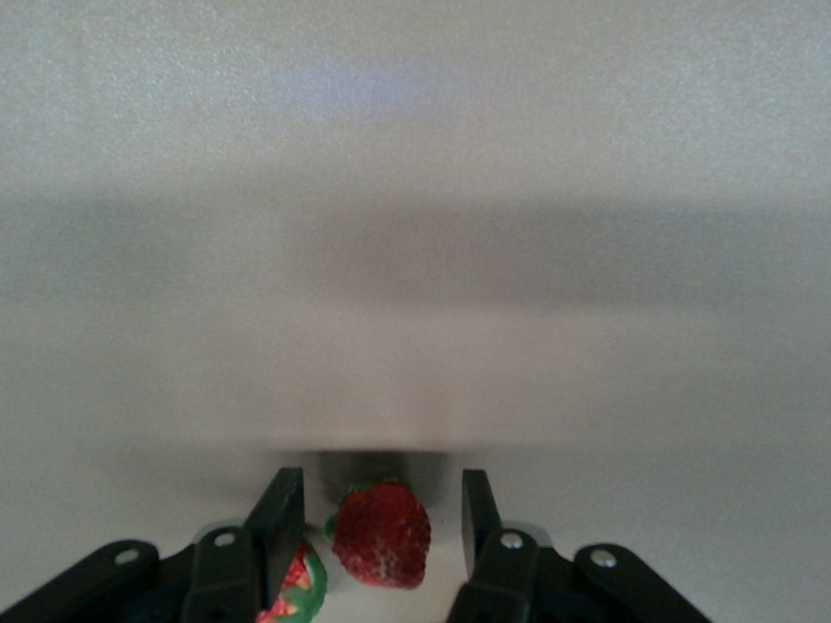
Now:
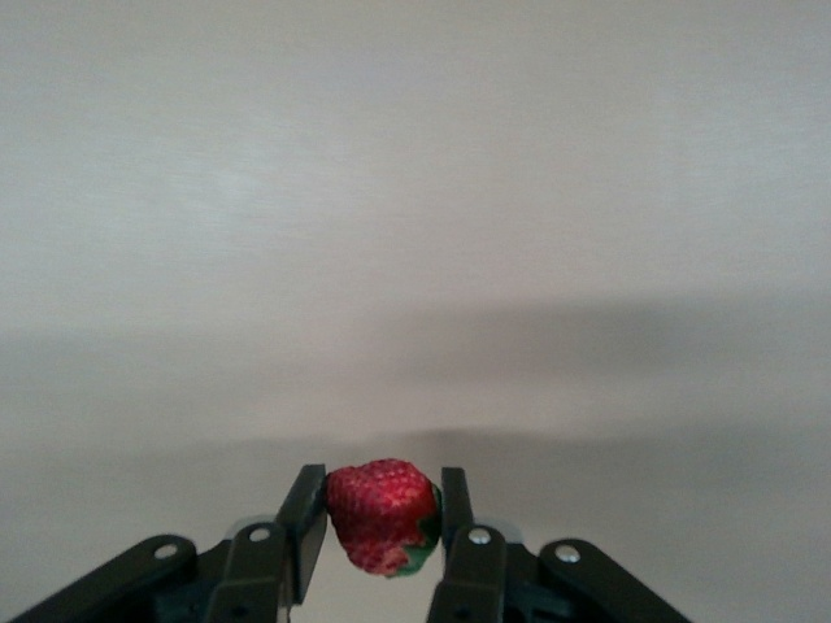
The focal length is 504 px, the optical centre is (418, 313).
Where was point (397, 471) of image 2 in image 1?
moved
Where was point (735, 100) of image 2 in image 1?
out of view
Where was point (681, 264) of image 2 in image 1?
[116, 224]
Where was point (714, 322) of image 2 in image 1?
[174, 308]
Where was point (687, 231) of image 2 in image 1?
[117, 178]
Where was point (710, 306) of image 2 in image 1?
[166, 287]
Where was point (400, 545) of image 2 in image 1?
moved
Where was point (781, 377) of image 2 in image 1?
[272, 385]
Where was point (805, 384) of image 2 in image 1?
[304, 396]
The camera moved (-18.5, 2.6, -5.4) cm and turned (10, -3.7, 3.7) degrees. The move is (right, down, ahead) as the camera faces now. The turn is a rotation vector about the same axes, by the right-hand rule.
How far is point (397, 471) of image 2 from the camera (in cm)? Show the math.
Same point in image 1: it moved, so can't triangulate
Estimated depth ≈ 14.3 cm
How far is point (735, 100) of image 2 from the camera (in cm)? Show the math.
Same point in image 1: out of view, so can't triangulate
Estimated depth ≈ 19.5 cm
